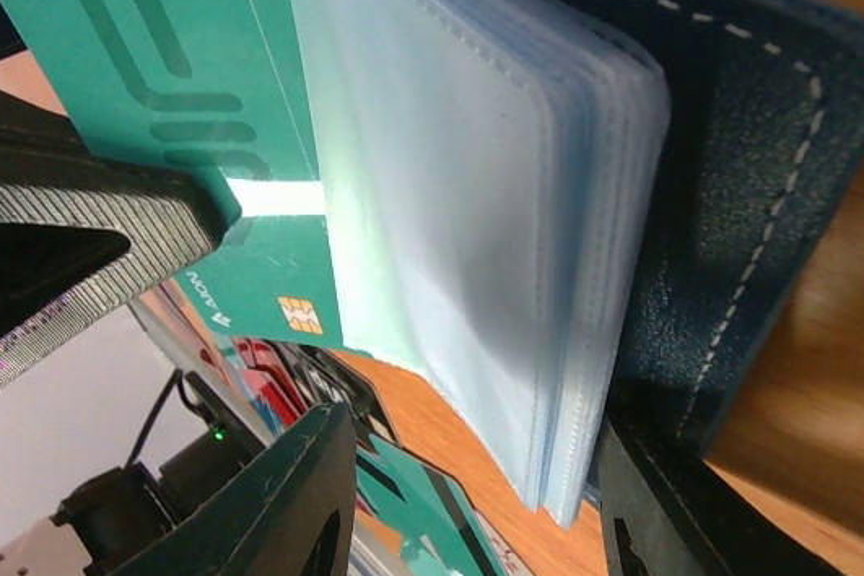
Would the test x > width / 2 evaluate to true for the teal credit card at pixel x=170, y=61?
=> no
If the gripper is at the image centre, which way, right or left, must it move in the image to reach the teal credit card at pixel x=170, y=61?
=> left
